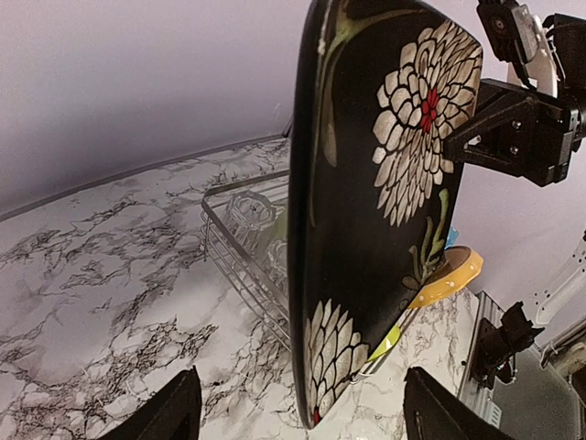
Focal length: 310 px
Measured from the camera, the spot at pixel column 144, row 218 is 457 millimeters away.
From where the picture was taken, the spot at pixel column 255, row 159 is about 713 millimeters away.
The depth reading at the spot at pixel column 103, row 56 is 338 millimeters.
